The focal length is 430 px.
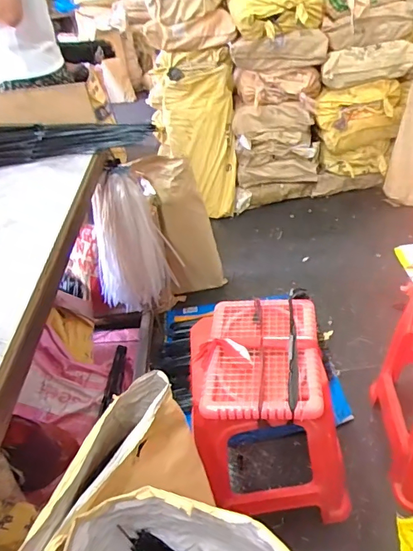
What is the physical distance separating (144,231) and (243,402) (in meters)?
0.695

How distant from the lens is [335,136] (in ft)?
6.768

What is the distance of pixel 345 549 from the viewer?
3.211 ft

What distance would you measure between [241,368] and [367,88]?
64.89 inches

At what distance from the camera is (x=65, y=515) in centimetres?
56.3

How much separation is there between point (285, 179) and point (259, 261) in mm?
564

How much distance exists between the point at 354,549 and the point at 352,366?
1.925 feet

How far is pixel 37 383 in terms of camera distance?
1.302 m

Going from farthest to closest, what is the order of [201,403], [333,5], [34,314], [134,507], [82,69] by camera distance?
[82,69], [333,5], [201,403], [34,314], [134,507]

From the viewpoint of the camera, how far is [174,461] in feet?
2.325

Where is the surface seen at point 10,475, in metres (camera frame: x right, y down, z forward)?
(-0.400, 0.414, 0.886)

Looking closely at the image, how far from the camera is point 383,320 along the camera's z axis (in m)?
1.564

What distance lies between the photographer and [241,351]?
2.961 ft

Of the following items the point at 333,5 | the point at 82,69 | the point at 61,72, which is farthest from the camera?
the point at 82,69

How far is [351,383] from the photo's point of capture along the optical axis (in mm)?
1358

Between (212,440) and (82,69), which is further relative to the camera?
(82,69)

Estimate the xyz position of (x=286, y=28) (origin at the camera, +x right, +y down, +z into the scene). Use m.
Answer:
(0.339, -1.018, 1.823)

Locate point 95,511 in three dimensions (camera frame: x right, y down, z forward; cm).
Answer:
(-14.4, 30.9, 55.0)

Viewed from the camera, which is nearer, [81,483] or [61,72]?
[81,483]

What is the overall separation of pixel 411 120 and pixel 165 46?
115.6cm

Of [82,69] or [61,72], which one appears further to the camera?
[82,69]

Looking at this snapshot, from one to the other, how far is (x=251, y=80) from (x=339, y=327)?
1.178 metres

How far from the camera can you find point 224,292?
6.023 ft
